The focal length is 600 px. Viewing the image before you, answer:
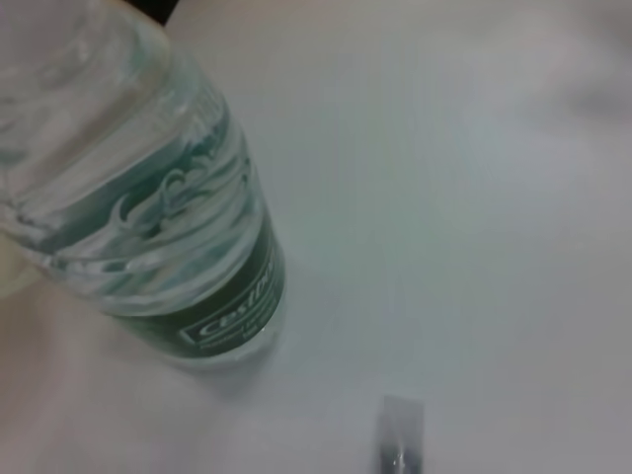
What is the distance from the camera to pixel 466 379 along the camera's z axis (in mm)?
226

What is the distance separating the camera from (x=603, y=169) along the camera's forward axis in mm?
255

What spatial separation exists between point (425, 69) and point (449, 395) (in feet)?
0.49

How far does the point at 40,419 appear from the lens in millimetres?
233

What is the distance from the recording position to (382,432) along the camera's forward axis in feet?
0.72

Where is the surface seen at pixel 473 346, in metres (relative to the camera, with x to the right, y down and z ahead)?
(0.063, 0.041, 0.230)

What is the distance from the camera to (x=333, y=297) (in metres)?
0.24

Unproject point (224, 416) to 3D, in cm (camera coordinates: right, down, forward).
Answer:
(-3.2, 6.7, 22.8)

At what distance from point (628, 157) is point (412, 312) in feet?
0.38

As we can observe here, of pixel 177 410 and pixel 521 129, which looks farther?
pixel 521 129

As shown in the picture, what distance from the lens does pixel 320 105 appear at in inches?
11.14

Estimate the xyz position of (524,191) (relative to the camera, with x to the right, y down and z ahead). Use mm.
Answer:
(90, -20, 254)

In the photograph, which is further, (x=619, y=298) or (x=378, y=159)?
(x=378, y=159)

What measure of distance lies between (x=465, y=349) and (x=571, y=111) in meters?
0.12

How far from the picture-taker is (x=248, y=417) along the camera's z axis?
0.23 m

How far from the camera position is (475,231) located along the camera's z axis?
24.8 centimetres

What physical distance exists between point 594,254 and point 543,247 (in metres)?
0.02

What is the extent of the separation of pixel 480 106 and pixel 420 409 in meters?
0.14

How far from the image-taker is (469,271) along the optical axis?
24.2 cm

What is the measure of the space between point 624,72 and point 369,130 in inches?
4.62

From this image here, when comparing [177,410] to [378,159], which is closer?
[177,410]
